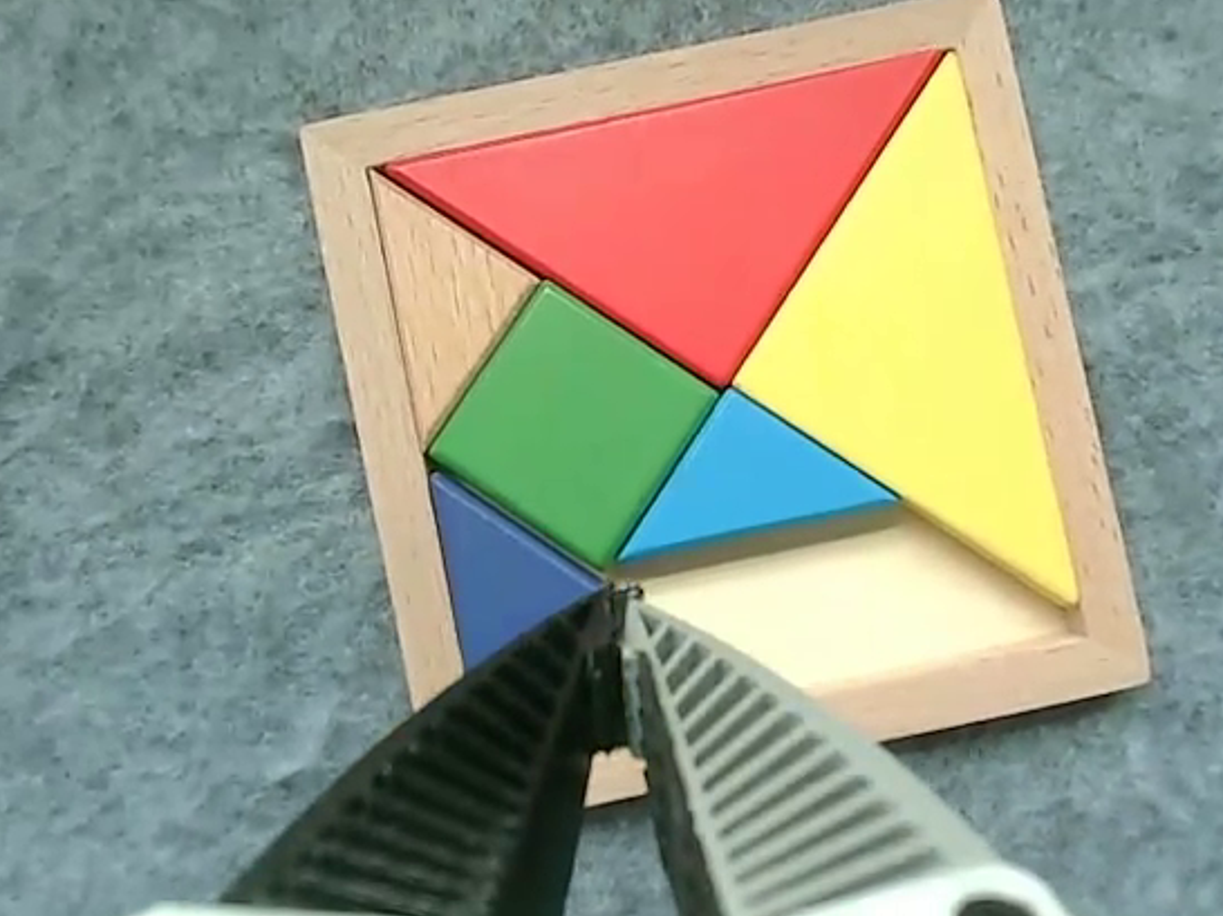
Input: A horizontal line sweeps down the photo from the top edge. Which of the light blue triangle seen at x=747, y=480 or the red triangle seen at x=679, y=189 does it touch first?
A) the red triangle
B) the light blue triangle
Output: A)
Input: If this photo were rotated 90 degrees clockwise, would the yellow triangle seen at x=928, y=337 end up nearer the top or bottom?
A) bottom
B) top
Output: A)
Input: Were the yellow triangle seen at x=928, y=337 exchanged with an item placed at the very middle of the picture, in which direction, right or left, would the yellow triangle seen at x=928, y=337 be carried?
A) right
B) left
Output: B)
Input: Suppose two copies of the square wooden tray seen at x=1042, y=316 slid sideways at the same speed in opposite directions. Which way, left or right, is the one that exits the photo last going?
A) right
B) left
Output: B)
